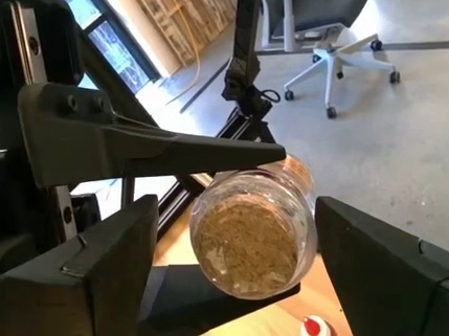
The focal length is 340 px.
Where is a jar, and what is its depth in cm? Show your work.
Location: (253, 232)
Endpoints: (241, 172), (274, 294)
Size in the image = sqrt((274 - 241)^2 + (294 - 172)^2) = 126 px
Physical size ≈ 3.6 cm
Depth = focal length * physical size / size in the image = 340 * 3.6 / 126 = 9.7 cm
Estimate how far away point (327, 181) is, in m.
1.630
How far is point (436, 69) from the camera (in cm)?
177.8
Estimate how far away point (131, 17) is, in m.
3.340
